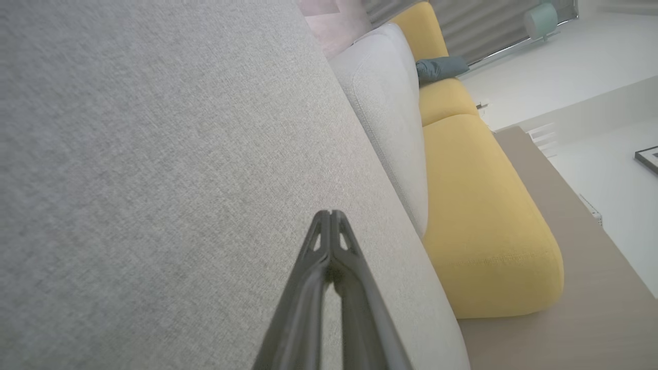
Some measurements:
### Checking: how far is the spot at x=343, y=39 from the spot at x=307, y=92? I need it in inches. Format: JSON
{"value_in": 75.2}

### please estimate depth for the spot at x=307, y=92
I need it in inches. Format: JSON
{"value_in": 10.7}

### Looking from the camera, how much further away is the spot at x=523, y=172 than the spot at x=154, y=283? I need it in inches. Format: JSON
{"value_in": 47.2}

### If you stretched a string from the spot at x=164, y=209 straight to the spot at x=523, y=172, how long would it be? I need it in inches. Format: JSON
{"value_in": 64.5}

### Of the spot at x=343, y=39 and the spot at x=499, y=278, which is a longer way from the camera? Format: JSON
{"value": "spot at x=343, y=39"}

